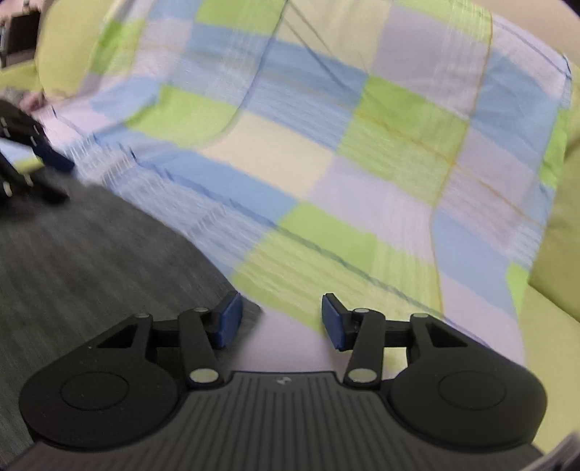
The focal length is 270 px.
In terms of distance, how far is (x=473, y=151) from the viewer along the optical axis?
34.5 cm

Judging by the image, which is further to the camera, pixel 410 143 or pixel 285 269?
pixel 410 143

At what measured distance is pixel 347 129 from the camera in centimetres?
38.2

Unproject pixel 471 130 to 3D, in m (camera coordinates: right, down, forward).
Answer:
(0.314, -0.176, 0.334)

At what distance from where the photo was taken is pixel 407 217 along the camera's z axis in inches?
13.13

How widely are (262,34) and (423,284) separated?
1.388 feet

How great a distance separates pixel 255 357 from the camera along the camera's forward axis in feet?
0.462

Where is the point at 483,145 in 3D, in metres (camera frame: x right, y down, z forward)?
(0.339, -0.153, 0.333)

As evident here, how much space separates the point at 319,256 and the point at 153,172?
20.9 cm

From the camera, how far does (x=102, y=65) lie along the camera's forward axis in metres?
0.420

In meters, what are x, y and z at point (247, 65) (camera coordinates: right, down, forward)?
(-0.057, -0.274, 0.360)

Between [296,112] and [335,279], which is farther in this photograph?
[296,112]

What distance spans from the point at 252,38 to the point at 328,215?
0.319 metres

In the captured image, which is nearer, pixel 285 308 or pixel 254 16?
pixel 285 308

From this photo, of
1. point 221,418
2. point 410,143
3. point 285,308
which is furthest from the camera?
point 410,143

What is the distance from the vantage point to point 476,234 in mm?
363

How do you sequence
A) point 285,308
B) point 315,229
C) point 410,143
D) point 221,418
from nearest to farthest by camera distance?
1. point 221,418
2. point 285,308
3. point 315,229
4. point 410,143

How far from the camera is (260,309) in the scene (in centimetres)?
17.1

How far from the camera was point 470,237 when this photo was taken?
35.0 cm

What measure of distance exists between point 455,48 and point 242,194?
411 millimetres

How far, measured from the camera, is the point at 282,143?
1.228 ft

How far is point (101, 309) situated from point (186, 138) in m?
0.293

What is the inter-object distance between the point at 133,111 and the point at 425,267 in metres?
0.509
